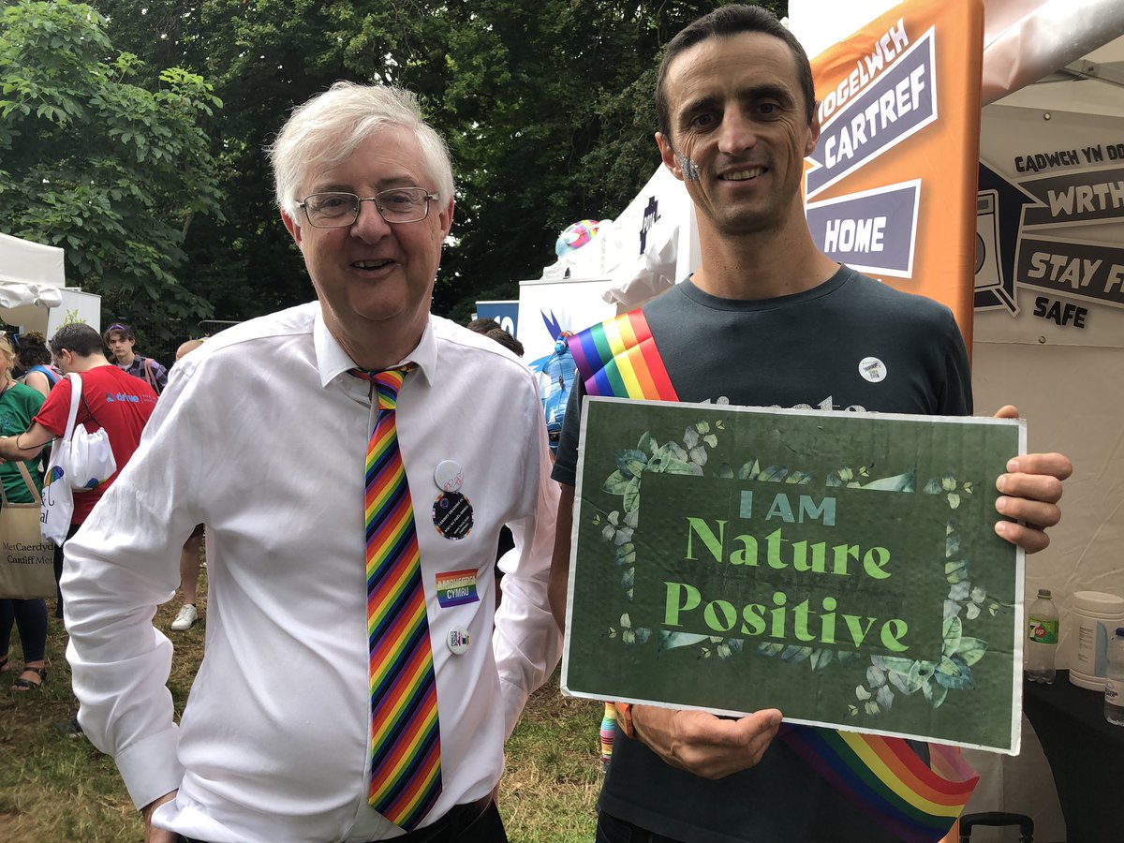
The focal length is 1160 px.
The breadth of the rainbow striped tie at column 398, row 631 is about 0.2 ft.
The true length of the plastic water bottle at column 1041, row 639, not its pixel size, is 0.6 ft.
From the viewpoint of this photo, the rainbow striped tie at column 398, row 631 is 4.3 ft away.
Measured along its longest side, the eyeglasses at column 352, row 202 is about 0.5 ft.
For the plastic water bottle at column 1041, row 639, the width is 0.2 ft.
